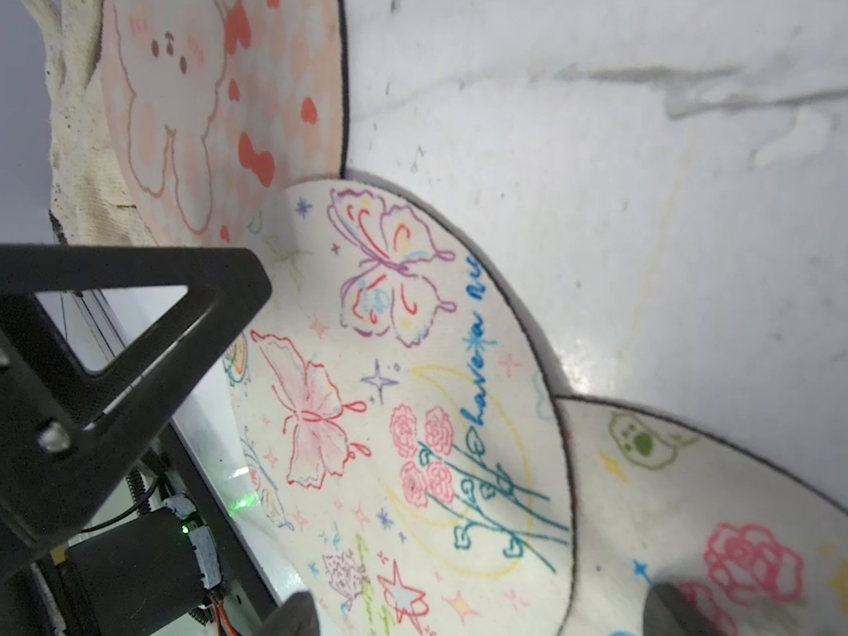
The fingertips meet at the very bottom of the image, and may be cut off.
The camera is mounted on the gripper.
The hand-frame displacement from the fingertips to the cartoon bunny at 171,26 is 4.8 inches to the left, 4.8 inches up and 5.7 inches forward.
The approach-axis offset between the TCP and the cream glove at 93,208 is 7.9 inches.
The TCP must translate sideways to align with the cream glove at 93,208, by 8.9 inches to the left.
